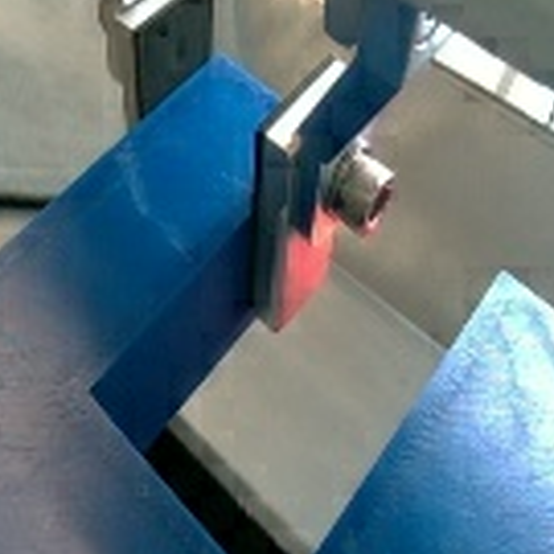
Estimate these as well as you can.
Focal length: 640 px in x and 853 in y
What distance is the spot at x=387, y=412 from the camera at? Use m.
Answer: About 0.367 m
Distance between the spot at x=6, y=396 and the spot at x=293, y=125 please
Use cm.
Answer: About 6.0 cm
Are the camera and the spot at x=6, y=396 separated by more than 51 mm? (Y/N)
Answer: Y
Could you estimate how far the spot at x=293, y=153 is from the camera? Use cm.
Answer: About 11.4 cm
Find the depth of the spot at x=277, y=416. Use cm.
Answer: About 29.2 cm
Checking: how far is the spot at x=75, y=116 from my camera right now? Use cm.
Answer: About 37.0 cm
